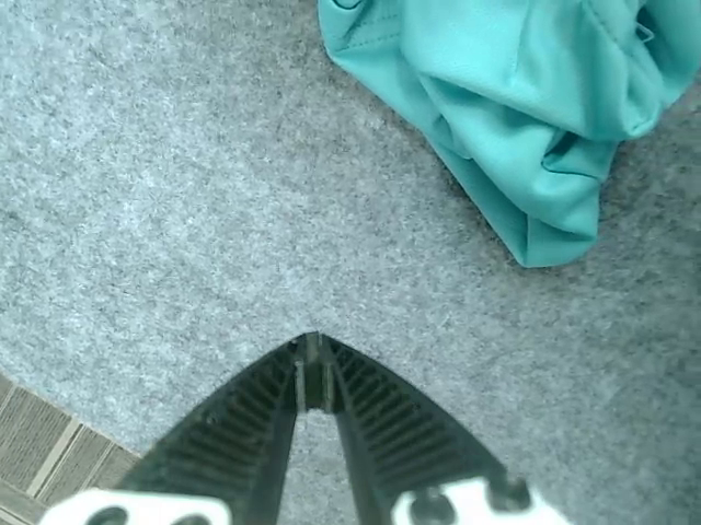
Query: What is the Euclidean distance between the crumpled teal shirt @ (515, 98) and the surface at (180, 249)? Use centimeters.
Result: 14.9 cm
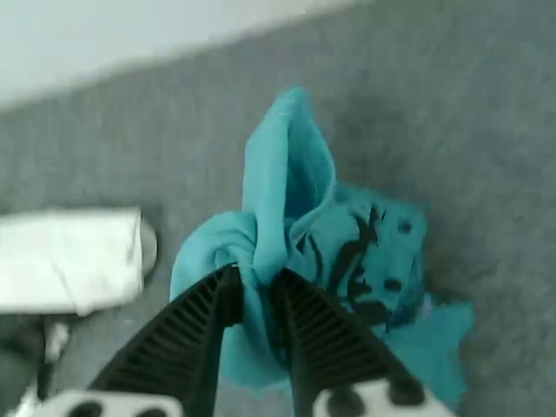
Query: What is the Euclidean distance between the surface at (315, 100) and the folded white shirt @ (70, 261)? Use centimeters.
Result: 24.8 cm
